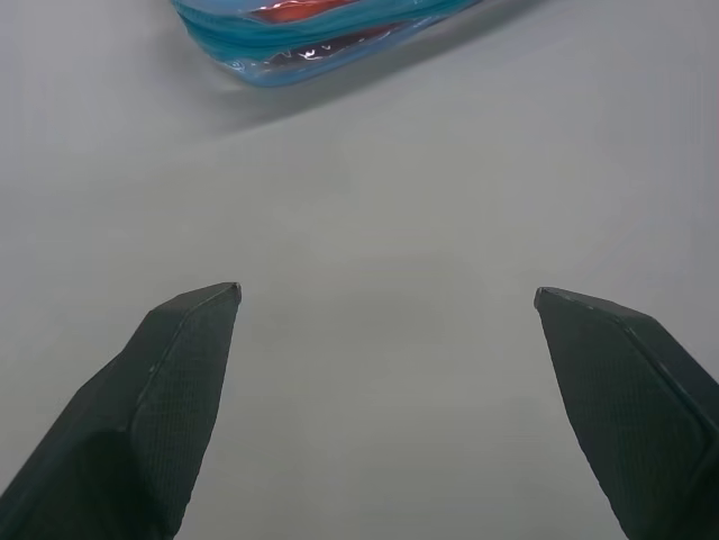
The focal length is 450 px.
point (635, 507) observed depth = 67mm
point (635, 507)–point (173, 313) distance = 79mm
range to point (430, 84) = 197mm
